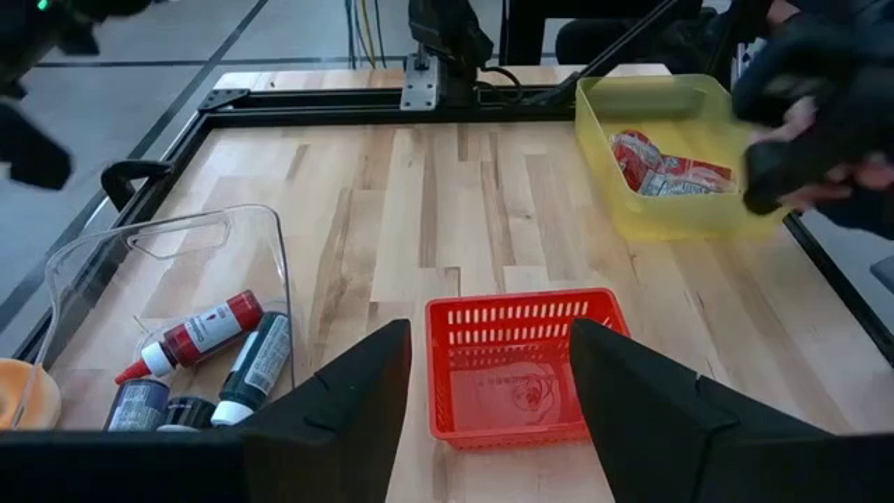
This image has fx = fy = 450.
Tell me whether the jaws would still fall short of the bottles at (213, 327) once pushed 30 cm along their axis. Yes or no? No.
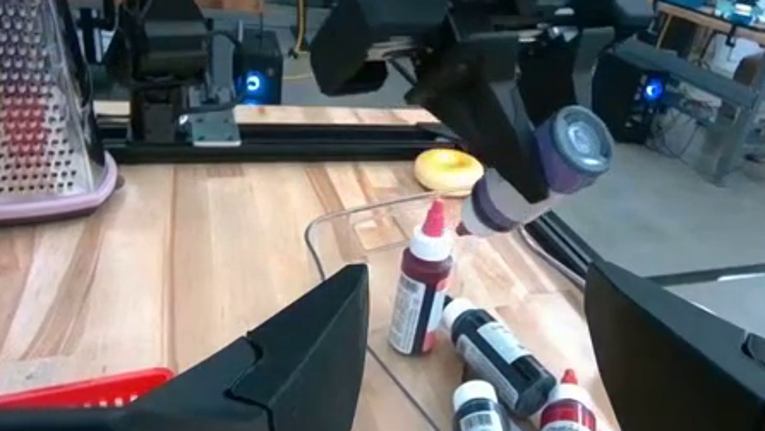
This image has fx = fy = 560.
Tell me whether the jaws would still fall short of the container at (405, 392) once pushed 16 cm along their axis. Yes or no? Yes.
